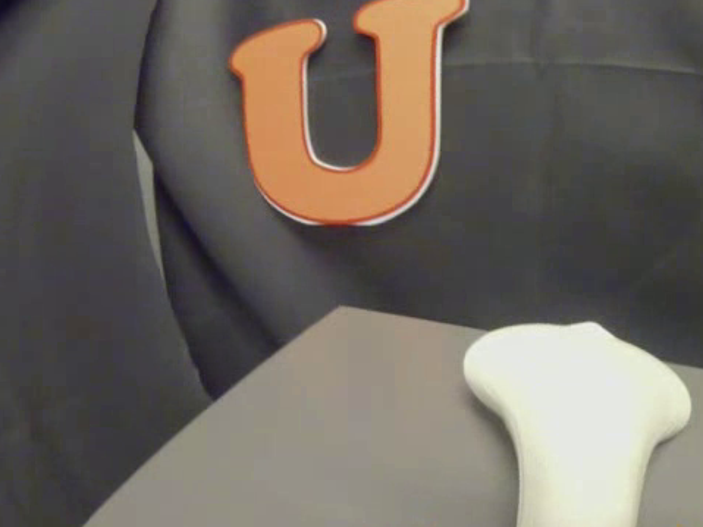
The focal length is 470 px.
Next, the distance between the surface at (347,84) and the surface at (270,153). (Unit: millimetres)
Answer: 132
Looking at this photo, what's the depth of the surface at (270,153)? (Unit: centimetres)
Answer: 55.8
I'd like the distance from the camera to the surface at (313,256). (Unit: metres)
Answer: 0.589
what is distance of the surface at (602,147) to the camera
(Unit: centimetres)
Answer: 35.7
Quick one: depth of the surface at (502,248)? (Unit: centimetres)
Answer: 44.2
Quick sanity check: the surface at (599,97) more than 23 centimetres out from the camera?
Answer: yes
